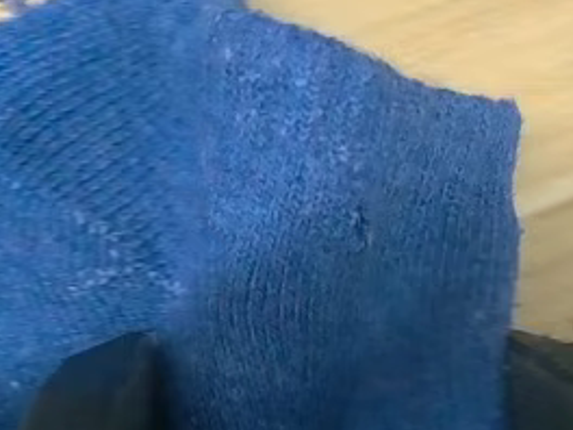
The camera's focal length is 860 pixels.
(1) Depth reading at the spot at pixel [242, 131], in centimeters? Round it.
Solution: 10cm
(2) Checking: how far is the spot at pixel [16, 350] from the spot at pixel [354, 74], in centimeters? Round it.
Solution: 5cm
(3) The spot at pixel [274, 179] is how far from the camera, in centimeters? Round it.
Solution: 9cm
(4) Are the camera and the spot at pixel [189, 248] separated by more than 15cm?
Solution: nope
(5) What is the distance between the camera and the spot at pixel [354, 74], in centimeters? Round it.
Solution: 10cm
